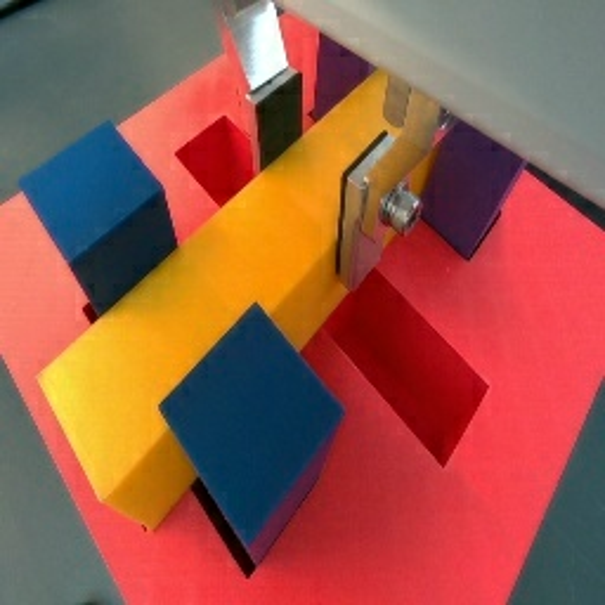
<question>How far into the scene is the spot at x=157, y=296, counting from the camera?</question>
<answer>Roughly 4.6 inches.</answer>
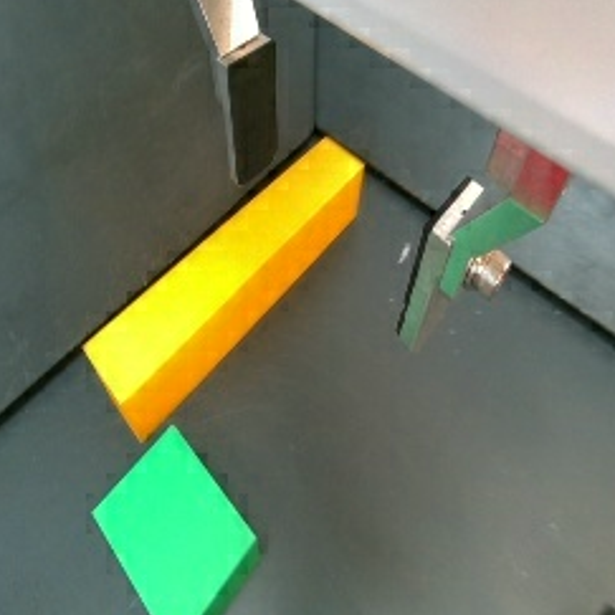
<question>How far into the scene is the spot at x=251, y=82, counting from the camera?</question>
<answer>Roughly 4.9 inches.</answer>
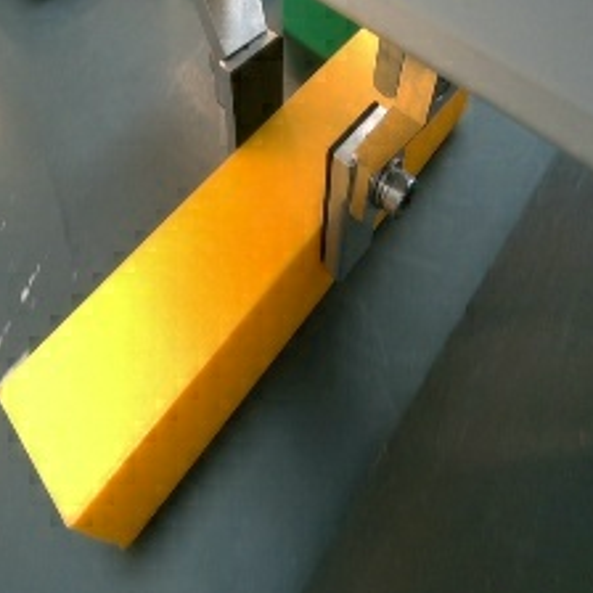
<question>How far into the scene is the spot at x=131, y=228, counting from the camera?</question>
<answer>Roughly 7.0 inches.</answer>
